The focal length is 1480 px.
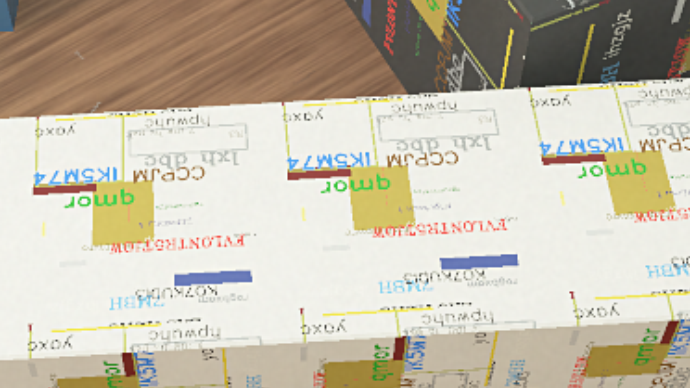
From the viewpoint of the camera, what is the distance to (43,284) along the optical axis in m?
0.339

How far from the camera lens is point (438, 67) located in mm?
435

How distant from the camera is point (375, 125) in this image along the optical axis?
0.370m

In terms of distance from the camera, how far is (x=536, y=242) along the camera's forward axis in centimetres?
35.0

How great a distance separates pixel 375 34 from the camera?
47.3cm

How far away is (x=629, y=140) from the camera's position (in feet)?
1.210

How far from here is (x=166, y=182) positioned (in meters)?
0.357

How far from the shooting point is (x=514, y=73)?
1.275ft

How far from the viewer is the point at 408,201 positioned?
1.168ft
